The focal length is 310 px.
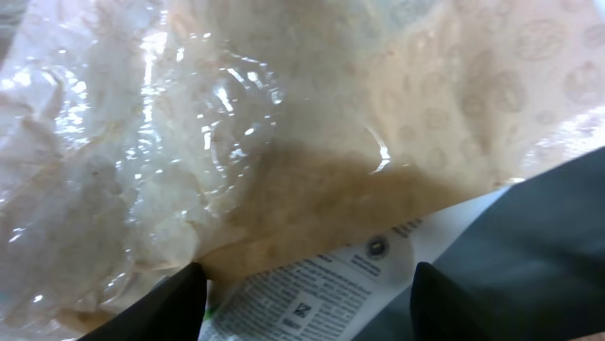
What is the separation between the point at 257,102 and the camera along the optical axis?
0.271 ft

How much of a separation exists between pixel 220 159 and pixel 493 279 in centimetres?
10.1

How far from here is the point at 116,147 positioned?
8.6 centimetres

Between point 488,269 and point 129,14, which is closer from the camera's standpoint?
point 129,14

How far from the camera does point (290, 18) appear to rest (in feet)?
0.265

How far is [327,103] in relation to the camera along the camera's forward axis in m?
0.083

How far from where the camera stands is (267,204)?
0.086m

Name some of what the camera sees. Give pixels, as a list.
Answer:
- clear plastic bag [284,123]
- printed white label [320,284]

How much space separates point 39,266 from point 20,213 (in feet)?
0.054

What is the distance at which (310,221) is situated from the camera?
88mm

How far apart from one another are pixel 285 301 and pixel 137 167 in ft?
0.186

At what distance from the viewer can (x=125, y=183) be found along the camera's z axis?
0.285ft

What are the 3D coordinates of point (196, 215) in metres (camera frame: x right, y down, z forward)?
(-0.030, 0.012, 0.086)

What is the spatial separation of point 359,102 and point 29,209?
99 mm

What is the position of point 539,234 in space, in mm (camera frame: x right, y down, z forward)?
(80, 21, 103)

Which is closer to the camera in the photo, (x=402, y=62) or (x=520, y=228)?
(x=402, y=62)

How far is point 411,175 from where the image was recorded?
94 millimetres
